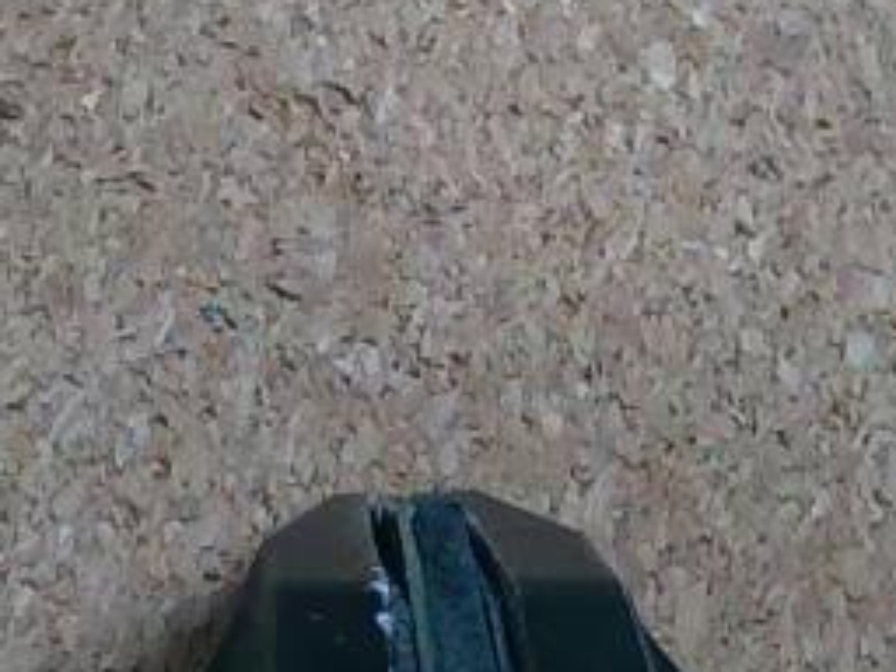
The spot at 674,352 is 0 millimeters above the table.
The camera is 101 millimeters above the table.
